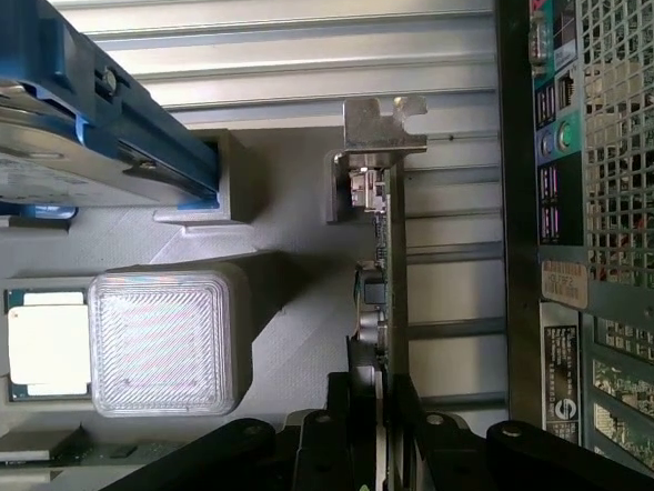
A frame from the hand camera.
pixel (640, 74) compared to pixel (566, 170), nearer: Pixel (640, 74).
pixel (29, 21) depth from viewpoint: 7.2 cm.
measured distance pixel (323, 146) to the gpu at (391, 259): 10.0 cm.
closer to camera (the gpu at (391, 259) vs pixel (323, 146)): The gpu at (391, 259).
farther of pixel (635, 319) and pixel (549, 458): Pixel (635, 319).
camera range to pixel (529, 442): 9.3 cm.
